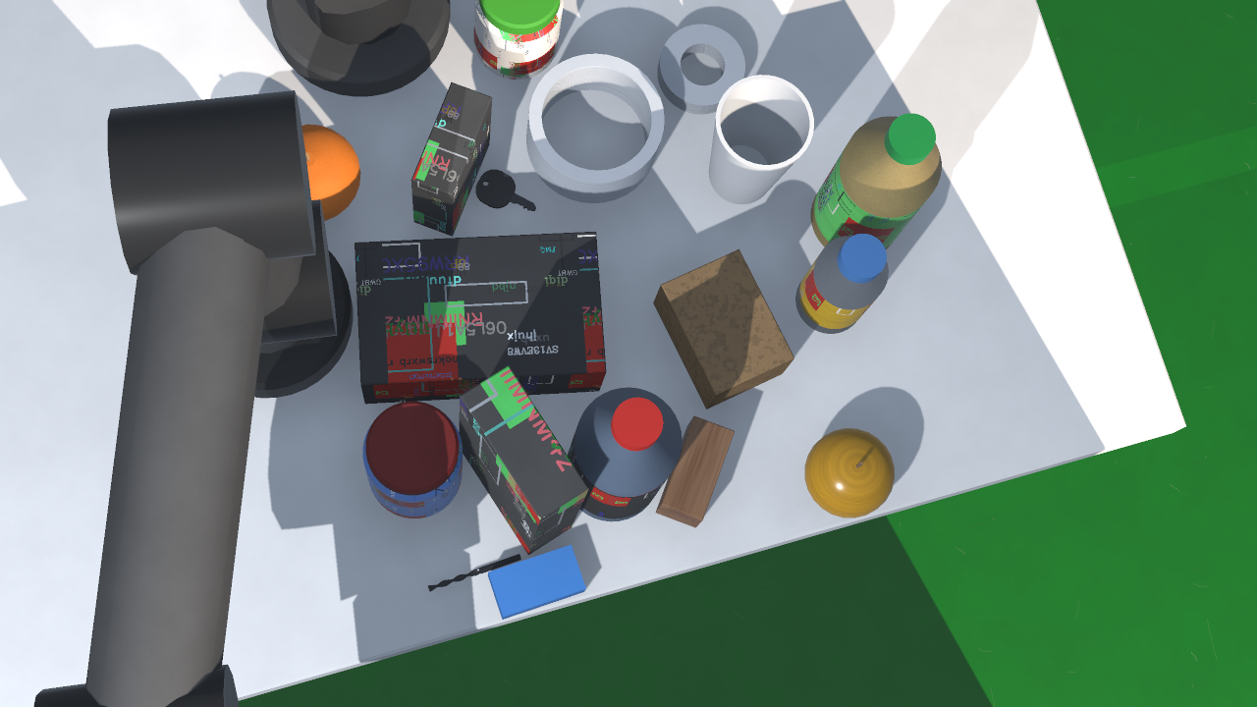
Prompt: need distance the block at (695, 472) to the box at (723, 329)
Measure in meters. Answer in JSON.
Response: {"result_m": 0.10}

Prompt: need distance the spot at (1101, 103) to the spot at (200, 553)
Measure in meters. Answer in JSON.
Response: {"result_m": 1.37}

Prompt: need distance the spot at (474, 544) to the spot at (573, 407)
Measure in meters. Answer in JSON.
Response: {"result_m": 0.12}

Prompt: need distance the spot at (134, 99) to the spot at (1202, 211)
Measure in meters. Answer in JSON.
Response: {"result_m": 1.20}

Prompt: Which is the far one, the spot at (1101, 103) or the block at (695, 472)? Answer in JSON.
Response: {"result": "spot at (1101, 103)"}

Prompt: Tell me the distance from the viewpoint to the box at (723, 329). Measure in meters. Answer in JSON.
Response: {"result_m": 1.30}

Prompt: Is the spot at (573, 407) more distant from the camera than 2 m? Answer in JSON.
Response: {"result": false}

